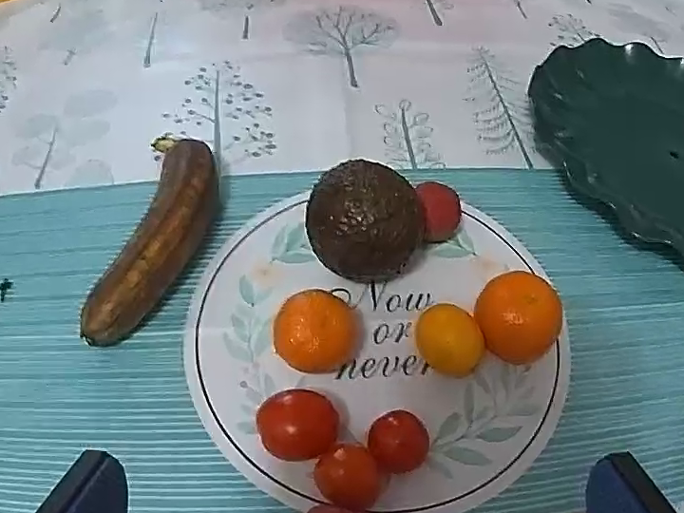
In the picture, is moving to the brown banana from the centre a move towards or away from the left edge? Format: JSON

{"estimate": "towards"}

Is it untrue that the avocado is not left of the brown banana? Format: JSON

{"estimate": "no"}

